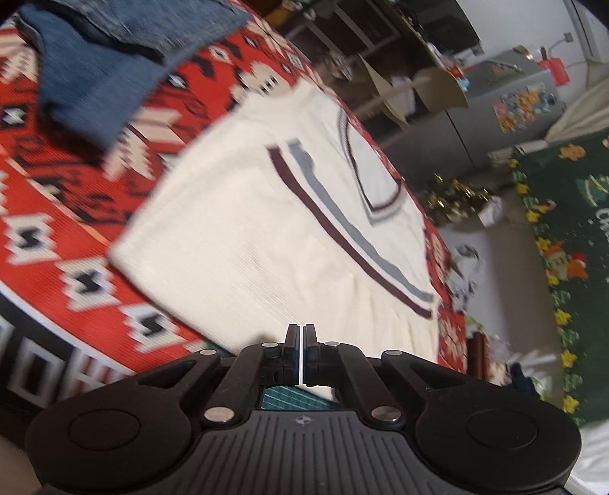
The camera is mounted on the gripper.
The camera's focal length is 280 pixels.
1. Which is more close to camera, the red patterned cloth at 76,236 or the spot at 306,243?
Checking the red patterned cloth at 76,236 against the spot at 306,243, the one with less depth is the red patterned cloth at 76,236.
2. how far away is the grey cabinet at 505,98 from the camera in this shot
In camera coordinates, the grey cabinet at 505,98 has a depth of 111.9 cm.
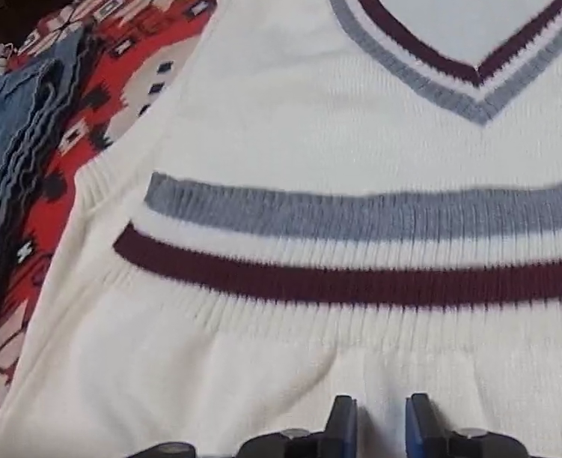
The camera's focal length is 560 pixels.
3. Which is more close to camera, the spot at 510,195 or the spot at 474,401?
Checking the spot at 510,195 against the spot at 474,401, the one with less depth is the spot at 474,401.
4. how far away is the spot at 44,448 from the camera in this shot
In camera coordinates, the spot at 44,448 has a depth of 22.2 cm.
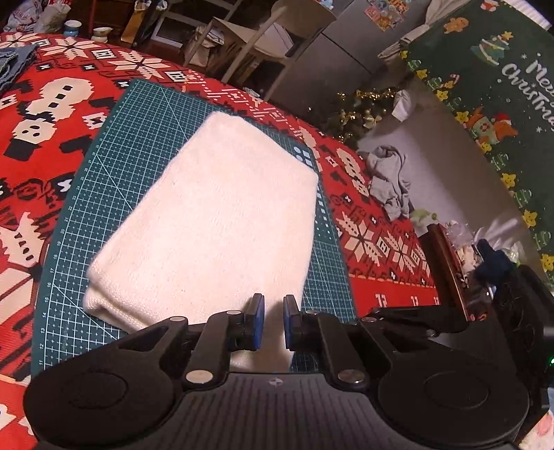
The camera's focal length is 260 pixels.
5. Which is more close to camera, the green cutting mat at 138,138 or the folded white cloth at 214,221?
Checking the green cutting mat at 138,138 against the folded white cloth at 214,221, the one with less depth is the folded white cloth.
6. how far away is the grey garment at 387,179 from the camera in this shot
In camera coordinates, the grey garment at 387,179 has a depth of 48.6 cm.
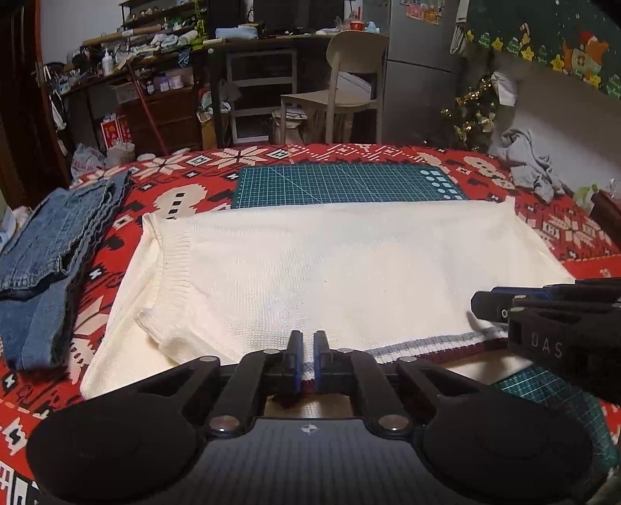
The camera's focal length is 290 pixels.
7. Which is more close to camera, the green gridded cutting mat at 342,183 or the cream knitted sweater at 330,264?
Checking the green gridded cutting mat at 342,183 against the cream knitted sweater at 330,264, the one with less depth is the cream knitted sweater.
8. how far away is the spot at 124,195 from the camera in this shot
In camera coordinates, the spot at 124,195 has a depth of 31.8 cm.
